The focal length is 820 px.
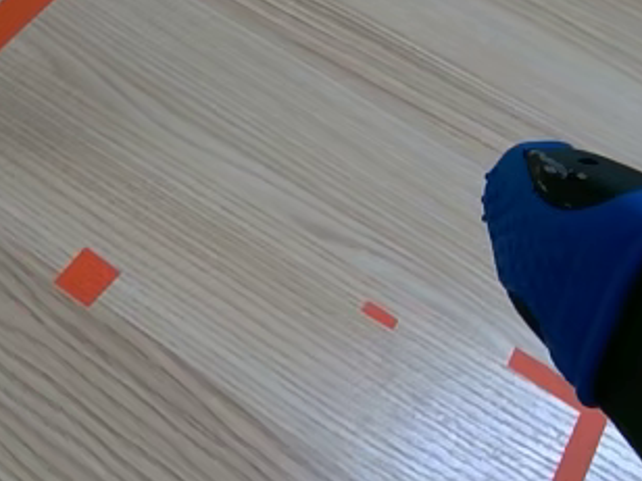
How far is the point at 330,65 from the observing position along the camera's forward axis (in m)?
0.393

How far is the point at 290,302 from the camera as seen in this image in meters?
0.340

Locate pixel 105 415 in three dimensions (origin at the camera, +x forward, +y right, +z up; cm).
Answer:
(30.8, -8.1, -6.5)

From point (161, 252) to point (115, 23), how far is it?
12.2 centimetres

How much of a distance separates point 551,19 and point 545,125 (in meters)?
0.068

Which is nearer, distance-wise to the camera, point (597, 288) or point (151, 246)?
point (597, 288)

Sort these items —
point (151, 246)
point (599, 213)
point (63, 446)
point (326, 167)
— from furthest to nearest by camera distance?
point (326, 167)
point (151, 246)
point (63, 446)
point (599, 213)

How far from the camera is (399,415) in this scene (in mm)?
331

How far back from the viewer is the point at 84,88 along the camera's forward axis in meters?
0.362

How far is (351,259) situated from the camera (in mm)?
354

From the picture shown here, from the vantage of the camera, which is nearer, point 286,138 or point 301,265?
point 301,265

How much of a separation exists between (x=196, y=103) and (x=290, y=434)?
0.499 feet

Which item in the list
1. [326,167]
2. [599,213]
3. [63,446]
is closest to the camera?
[599,213]

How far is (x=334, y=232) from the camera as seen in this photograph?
1.173 ft

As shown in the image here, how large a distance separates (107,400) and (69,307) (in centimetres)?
4.0

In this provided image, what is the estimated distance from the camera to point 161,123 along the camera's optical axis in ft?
1.190

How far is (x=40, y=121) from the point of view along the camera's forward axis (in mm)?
351

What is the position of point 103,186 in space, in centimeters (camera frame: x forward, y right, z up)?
(34.4, -9.4, 2.3)

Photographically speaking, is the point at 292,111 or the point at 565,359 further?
the point at 292,111

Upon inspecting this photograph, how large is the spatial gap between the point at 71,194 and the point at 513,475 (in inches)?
8.20

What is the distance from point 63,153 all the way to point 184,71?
7.0 cm

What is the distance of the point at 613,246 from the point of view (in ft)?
0.307

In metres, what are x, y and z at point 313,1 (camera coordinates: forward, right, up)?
(0.408, -0.004, 0.122)
